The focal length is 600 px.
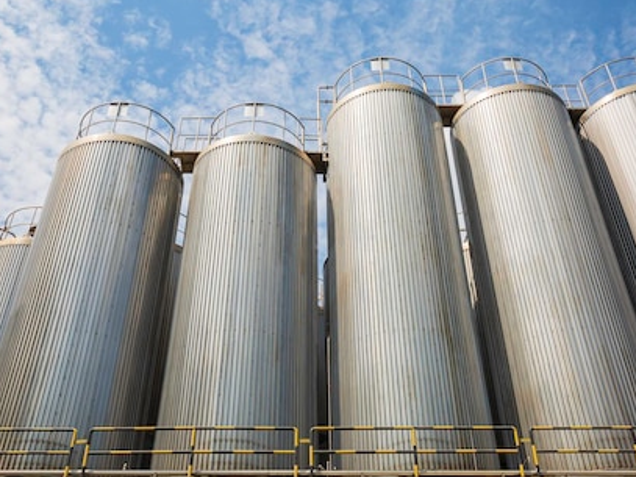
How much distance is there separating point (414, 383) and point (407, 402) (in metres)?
0.60

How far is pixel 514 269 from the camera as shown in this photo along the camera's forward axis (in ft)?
68.0

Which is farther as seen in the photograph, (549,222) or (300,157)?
(300,157)

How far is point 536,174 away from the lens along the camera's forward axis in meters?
22.0

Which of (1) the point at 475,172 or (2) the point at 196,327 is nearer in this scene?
(2) the point at 196,327

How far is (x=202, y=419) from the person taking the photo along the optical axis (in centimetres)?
1753

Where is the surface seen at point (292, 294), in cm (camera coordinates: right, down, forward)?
(-88, 196, 2094)

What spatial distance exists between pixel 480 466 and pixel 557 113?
48.3 feet

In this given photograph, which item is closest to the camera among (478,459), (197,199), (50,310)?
(478,459)

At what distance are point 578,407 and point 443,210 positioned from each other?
7848 millimetres

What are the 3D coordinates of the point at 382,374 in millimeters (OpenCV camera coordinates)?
(1910, 4048, 17953)

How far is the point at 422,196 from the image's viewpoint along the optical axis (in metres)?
21.4

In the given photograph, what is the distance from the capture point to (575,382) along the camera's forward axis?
58.5 feet

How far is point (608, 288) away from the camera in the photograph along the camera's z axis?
19.7 m

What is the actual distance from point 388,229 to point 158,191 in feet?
32.1

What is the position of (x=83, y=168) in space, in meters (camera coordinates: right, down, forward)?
(-9.10, -2.74, 22.94)

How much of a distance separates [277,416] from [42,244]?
10733mm

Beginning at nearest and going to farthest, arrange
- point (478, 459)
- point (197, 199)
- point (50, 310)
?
point (478, 459) → point (50, 310) → point (197, 199)

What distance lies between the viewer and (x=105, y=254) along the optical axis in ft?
69.5

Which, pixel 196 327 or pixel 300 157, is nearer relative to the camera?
pixel 196 327

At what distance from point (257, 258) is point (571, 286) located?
10.4 m

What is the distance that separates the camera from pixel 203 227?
21.9m

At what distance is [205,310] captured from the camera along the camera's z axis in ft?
64.7
